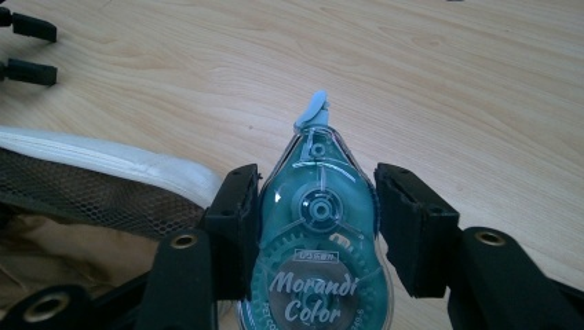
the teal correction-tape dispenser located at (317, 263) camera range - 76 mm
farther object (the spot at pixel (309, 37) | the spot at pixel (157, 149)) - the spot at pixel (309, 37)
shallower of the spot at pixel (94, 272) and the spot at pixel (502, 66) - the spot at pixel (94, 272)
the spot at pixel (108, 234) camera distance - 241 mm
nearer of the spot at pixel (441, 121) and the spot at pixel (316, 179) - the spot at pixel (316, 179)
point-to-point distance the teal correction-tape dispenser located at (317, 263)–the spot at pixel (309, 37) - 314 mm
